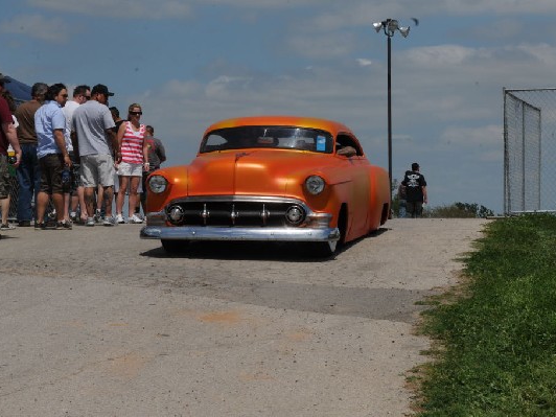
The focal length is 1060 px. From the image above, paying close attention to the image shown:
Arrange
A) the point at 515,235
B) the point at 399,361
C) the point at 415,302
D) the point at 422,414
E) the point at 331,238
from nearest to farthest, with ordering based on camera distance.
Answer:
the point at 422,414 < the point at 399,361 < the point at 415,302 < the point at 331,238 < the point at 515,235

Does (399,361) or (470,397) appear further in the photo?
(399,361)

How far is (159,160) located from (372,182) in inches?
278

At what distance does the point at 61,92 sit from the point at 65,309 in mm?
8168

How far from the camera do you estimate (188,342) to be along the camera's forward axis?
7.20m

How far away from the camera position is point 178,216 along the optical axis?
1157 centimetres

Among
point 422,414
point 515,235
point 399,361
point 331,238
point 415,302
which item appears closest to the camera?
point 422,414

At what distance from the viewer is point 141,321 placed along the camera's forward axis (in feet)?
25.7

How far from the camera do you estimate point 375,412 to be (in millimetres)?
5591

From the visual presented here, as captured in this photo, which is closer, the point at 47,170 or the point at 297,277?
the point at 297,277

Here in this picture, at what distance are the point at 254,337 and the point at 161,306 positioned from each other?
4.26 feet

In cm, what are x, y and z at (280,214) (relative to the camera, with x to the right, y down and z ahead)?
(3, 7, 1123)

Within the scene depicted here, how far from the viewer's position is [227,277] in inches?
395

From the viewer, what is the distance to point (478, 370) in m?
6.17

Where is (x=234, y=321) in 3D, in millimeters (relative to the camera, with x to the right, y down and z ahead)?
(-323, 840, 7909)

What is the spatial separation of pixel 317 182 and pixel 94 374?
530 cm

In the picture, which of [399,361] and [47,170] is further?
[47,170]

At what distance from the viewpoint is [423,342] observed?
7.28m

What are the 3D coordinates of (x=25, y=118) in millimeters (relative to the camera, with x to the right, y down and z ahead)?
(-3838, -1367, 16161)

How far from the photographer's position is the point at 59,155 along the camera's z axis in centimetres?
1558

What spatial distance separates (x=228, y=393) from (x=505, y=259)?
575 centimetres

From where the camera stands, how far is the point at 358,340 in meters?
7.33

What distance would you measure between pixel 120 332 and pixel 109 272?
2.92m
